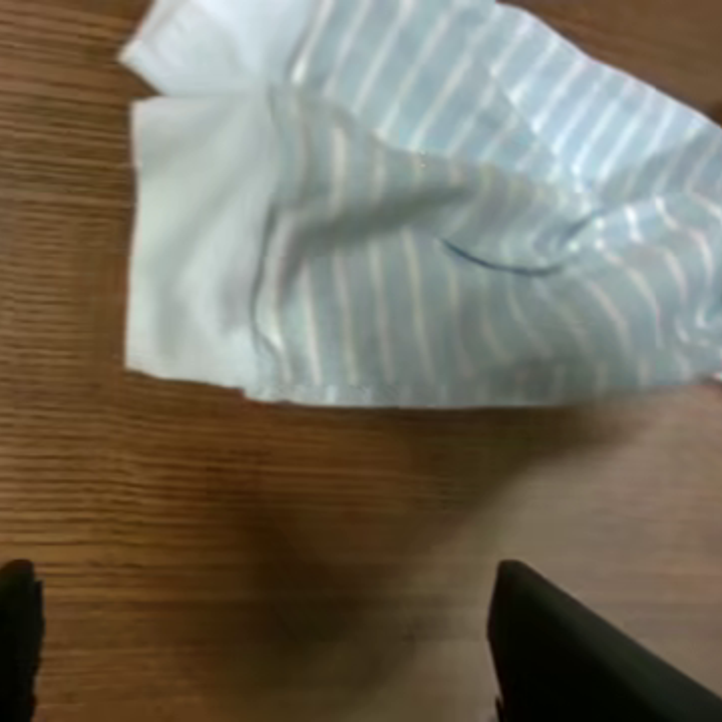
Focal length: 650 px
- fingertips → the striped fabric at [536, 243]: 14.4 cm
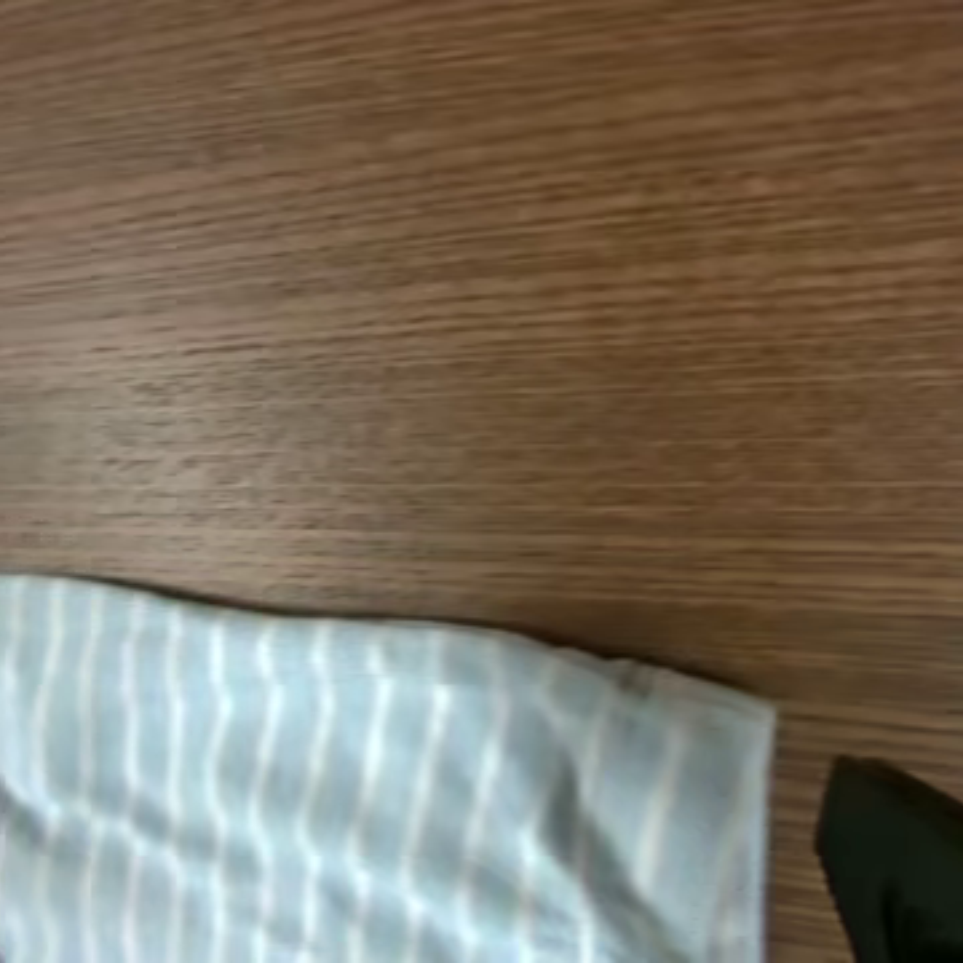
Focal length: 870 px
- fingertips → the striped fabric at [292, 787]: 7.3 cm
